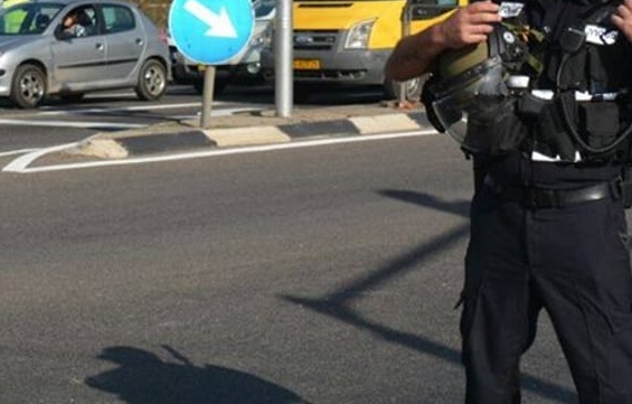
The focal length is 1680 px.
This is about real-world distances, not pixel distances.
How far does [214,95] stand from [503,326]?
19698 mm

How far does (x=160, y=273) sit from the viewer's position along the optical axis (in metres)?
8.95

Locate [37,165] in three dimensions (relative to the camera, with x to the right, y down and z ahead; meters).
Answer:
(-2.26, -0.30, 13.51)

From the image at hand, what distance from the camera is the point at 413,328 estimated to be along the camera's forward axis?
306 inches

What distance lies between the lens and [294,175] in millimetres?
13288

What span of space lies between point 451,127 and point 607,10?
499 mm

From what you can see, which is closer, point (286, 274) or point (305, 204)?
point (286, 274)

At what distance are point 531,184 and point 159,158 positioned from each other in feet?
32.7

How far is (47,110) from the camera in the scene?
65.5ft

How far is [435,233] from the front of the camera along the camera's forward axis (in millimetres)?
10569

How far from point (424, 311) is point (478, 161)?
3.60 m

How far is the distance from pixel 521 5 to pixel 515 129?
333 mm

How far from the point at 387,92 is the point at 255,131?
4474 millimetres

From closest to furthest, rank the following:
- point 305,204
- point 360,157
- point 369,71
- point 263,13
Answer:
point 305,204 → point 360,157 → point 369,71 → point 263,13

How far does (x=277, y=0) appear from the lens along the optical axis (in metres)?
16.4

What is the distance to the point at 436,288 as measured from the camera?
8780 millimetres

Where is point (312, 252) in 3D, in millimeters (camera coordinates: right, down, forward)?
(-20, 291, 9756)

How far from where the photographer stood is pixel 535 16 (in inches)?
174

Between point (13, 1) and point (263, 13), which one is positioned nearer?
point (13, 1)

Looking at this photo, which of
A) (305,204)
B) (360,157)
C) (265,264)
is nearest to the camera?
(265,264)

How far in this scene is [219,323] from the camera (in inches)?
305

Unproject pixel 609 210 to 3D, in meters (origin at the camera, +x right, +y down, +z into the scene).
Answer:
(0.76, 0.02, 4.46)
